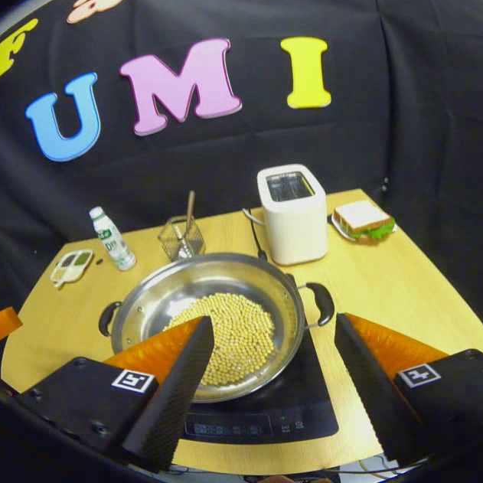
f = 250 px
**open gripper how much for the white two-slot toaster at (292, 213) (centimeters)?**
12.0 centimeters

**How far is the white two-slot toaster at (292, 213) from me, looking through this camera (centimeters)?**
44.0 centimeters

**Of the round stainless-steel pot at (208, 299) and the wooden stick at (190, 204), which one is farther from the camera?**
the wooden stick

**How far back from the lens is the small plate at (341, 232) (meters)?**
0.557 meters

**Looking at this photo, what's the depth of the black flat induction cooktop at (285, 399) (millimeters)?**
224 millimeters

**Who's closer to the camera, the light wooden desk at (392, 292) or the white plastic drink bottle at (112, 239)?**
the light wooden desk

